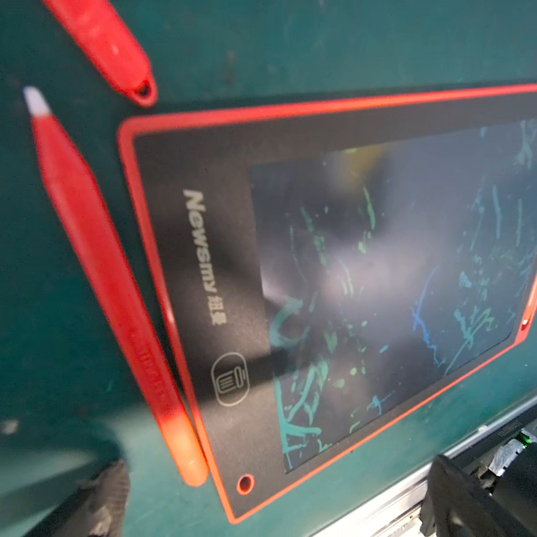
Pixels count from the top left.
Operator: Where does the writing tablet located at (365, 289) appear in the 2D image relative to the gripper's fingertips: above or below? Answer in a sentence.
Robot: In the 2D image, the writing tablet located at (365, 289) is above the gripper's fingertips.
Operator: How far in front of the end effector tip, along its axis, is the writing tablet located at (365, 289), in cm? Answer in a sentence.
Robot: The forward offset of the writing tablet located at (365, 289) from the gripper's fingertips along the approach axis is 4.4 cm.
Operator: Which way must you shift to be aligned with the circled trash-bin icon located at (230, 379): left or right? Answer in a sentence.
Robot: To grasp the circled trash-bin icon located at (230, 379), the jaws have to slide left.
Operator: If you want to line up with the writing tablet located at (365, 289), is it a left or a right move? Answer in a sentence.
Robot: Measured against the claw, the writing tablet located at (365, 289) lies right.
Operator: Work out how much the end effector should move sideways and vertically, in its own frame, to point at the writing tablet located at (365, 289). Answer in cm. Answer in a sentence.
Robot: The alignment correction needed for the writing tablet located at (365, 289) in the gripper frame is 3.4 cm to the right and 3.6 cm up.
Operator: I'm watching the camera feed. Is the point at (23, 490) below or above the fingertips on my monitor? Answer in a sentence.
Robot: In the picture, the point at (23, 490) is below the fingertips.
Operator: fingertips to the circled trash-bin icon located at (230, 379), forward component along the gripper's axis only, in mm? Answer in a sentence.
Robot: The approach-axis offset between the TCP and the circled trash-bin icon located at (230, 379) is 15 mm.
